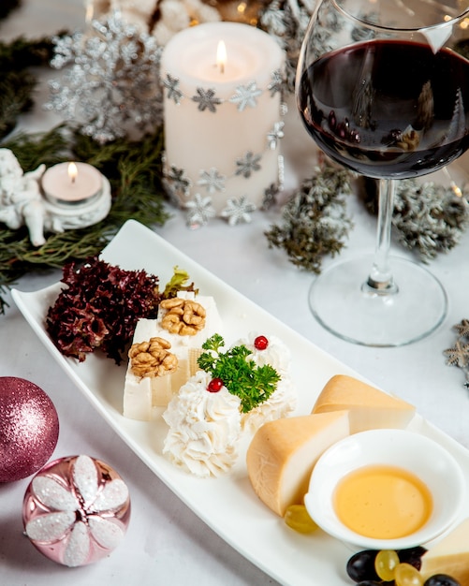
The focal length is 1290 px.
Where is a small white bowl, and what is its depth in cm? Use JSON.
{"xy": [388, 455], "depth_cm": 67.2}
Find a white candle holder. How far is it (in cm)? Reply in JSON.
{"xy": [223, 122], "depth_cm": 84.3}
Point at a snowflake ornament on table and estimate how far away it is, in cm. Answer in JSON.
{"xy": [109, 80], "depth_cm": 91.6}
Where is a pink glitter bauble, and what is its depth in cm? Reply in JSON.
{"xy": [76, 510], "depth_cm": 64.1}
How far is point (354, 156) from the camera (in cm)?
70.7
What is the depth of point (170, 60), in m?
0.85
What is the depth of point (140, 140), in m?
0.94
